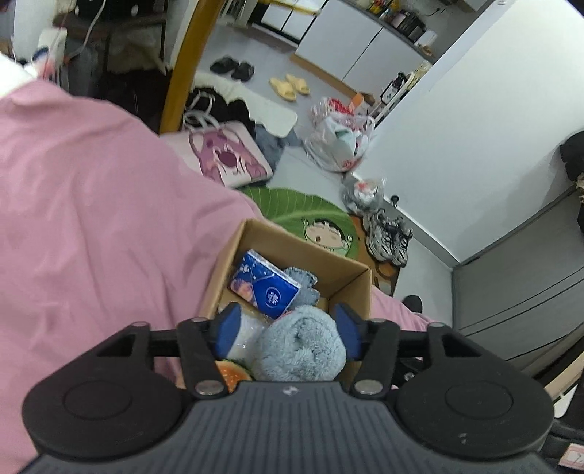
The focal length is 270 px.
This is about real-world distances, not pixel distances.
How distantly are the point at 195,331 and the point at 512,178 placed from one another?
147.6 centimetres

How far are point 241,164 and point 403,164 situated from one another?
0.779 meters

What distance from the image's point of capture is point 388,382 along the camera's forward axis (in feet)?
0.201

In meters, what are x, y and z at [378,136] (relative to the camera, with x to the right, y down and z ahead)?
(0.431, -0.511, 1.179)

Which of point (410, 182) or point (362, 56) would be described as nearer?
point (410, 182)

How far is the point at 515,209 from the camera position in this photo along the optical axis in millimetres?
1061

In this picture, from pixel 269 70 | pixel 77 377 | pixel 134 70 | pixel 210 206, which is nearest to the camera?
pixel 77 377

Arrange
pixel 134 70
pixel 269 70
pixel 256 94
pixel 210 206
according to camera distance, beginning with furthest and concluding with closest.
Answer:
pixel 269 70 → pixel 256 94 → pixel 134 70 → pixel 210 206

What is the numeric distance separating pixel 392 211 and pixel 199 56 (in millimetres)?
1100

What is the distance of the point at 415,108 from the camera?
993mm

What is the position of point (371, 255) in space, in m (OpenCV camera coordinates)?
(0.369, 0.052, 1.178)

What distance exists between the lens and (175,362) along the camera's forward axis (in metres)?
0.250

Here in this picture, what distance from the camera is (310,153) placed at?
4.306ft

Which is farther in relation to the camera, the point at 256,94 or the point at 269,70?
the point at 269,70

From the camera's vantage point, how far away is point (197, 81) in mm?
1193

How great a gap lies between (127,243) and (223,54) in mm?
1871

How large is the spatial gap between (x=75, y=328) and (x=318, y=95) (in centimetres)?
199.7

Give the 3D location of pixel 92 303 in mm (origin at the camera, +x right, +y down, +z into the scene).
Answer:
(-211, 64, 233)

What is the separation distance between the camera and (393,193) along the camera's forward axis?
133.0 centimetres

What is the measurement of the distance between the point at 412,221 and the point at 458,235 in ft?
1.004

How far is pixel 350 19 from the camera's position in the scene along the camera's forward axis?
1544mm

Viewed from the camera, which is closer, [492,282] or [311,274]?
[311,274]

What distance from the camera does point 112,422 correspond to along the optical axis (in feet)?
0.133
